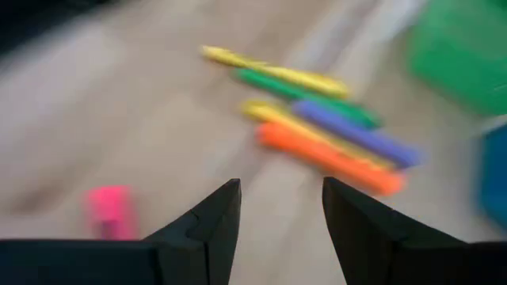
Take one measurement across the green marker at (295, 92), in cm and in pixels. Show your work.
True size ≈ 14.5 cm
Endpoints: (235, 71), (380, 123)
Apparent size = √((380 - 235)² + (123 - 71)²) = 154 px
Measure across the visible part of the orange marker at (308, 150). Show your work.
True size ≈ 12.6 cm
Endpoints: (259, 130), (400, 188)
Apparent size = √((400 - 259)² + (188 - 130)²) = 152 px
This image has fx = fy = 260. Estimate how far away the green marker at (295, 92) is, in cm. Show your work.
Distance = focal length · true size / apparent size = 260 · 14.5 / 154 = 24.5 cm
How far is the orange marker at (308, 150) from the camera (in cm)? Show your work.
Distance = focal length · true size / apparent size = 260 · 12.6 / 152 = 21.6 cm
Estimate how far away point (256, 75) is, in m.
0.22
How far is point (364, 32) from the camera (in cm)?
29.2
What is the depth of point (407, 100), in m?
0.27
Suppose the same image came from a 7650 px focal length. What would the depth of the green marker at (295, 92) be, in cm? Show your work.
Distance = focal length · true size / apparent size = 7650 · 14.5 / 154 = 720.3 cm
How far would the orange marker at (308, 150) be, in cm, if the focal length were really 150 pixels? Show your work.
Distance = focal length · true size / apparent size = 150 · 12.6 / 152 = 12.4 cm
